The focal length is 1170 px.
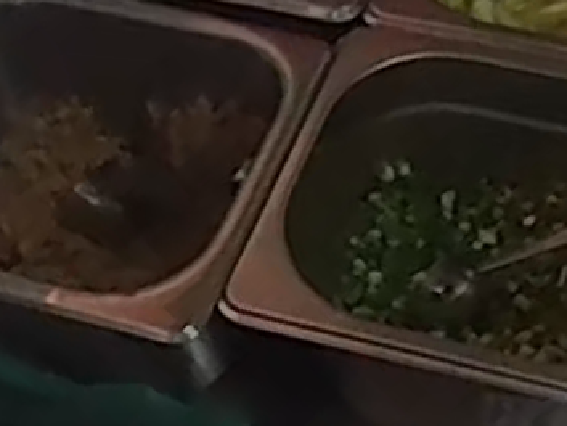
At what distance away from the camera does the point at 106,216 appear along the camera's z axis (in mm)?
571

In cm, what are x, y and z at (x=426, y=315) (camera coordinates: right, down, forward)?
(6.2, 4.4, 50.3)

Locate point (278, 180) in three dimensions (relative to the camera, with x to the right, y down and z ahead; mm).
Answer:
(-1, -12, 447)

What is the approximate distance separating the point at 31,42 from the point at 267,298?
248 millimetres

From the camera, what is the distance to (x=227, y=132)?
0.532 metres

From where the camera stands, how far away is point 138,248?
569mm

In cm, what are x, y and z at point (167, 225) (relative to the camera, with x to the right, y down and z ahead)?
(-5.4, 0.6, 56.7)

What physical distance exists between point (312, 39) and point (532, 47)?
0.307 ft

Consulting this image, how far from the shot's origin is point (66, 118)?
58.1 cm

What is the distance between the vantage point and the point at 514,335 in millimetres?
479

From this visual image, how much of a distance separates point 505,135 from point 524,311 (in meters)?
0.081

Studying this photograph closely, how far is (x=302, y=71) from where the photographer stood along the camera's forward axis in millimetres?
494

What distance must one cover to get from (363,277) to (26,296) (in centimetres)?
14.9

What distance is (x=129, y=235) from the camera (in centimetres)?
56.9

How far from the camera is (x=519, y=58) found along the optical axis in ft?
1.619

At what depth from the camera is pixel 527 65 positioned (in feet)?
1.612

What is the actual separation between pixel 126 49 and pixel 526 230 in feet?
0.717
